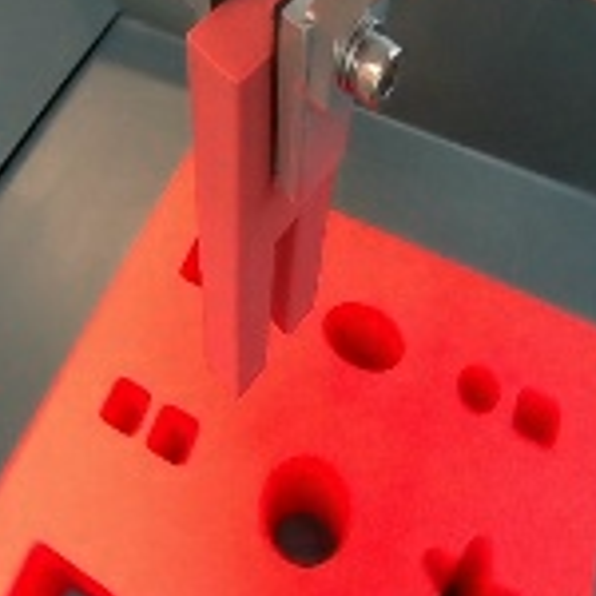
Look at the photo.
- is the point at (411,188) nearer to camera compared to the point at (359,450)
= No.
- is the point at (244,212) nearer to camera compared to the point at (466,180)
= Yes.
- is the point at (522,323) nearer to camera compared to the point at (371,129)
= Yes.
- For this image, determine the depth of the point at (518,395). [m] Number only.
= 0.283
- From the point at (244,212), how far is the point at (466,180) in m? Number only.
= 0.292
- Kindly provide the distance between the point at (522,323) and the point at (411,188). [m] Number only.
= 0.122
